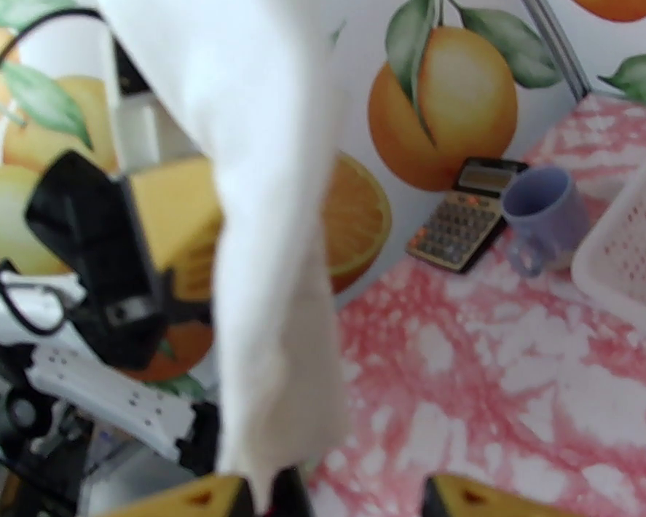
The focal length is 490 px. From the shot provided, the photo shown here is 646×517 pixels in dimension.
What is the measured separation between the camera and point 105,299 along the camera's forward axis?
0.652 ft

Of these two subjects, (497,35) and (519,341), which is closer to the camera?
(519,341)

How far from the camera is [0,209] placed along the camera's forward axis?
64.9 centimetres

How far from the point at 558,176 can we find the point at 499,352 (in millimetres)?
205

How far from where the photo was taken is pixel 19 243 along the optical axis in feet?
2.223

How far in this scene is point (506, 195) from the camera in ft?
1.700

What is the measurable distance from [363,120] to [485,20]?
27.6cm

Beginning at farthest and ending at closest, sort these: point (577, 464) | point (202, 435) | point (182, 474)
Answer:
point (182, 474) > point (202, 435) > point (577, 464)

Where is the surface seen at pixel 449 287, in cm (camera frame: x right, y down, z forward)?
(16.4, 3.8, 62.0)

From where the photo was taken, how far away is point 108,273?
198mm

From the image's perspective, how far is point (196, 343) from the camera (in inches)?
32.47

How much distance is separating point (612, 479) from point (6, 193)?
85.9cm

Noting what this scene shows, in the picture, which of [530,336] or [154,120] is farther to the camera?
[530,336]

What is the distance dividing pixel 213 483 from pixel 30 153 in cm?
72.7

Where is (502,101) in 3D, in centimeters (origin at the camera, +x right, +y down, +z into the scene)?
(30.7, -27.0, 76.3)

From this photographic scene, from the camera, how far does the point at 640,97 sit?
629 millimetres

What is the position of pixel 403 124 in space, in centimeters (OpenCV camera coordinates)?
(12.7, -21.3, 74.7)

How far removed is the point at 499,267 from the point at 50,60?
697 mm

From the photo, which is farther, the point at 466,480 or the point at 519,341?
the point at 519,341

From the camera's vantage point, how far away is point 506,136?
31.02 inches

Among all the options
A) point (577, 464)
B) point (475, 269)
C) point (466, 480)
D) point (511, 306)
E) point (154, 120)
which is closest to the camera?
point (466, 480)

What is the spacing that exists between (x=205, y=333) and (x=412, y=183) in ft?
1.416

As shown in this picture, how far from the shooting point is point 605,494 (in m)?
0.299
